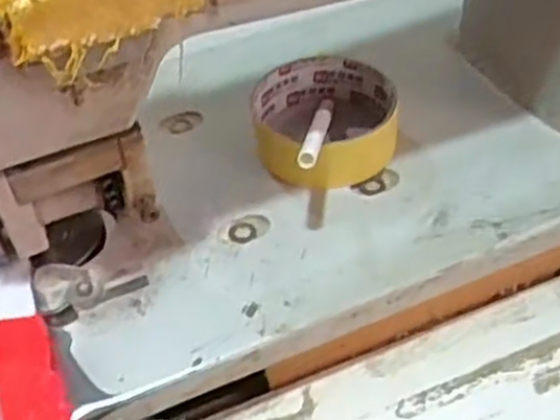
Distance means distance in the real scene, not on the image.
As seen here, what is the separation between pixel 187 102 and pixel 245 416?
0.197 meters

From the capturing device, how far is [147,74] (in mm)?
319

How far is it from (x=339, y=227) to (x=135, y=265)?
0.104m

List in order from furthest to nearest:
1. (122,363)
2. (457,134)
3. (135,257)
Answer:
(457,134)
(135,257)
(122,363)

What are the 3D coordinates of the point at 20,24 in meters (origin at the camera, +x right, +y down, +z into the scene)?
(-0.088, -0.063, 0.270)

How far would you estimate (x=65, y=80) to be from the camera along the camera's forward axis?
11.17 inches

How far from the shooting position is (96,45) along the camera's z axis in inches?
11.28

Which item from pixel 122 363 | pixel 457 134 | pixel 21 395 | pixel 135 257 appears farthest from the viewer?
pixel 457 134

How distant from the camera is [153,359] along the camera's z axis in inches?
14.06

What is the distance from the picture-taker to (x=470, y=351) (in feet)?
1.354

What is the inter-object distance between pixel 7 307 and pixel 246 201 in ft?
0.432

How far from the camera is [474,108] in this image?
471 millimetres

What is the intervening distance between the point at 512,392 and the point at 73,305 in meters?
0.217

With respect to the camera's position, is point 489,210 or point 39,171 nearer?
point 39,171

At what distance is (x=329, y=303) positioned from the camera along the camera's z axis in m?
0.373

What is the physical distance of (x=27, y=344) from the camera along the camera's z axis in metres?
0.349

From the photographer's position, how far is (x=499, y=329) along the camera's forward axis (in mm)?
423

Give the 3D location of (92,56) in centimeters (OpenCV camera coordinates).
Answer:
(-6.8, -5.5, 28.7)

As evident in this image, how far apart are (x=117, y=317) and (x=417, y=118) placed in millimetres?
209

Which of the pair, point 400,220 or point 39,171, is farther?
point 400,220

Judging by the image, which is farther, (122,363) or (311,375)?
(311,375)

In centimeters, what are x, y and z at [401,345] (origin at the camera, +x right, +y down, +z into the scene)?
(6.3, 7.0, 41.7)

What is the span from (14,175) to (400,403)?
0.694ft
